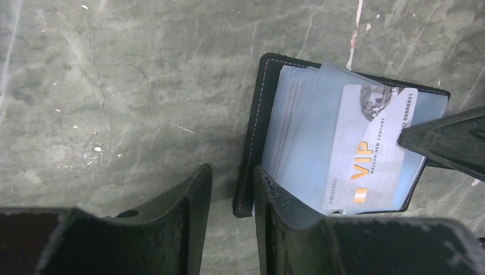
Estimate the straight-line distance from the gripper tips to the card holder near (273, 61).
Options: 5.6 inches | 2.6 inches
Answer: 2.6 inches
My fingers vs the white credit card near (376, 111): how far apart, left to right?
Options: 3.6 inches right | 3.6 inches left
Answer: 3.6 inches right
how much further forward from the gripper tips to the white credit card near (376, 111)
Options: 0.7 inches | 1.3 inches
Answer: 1.3 inches
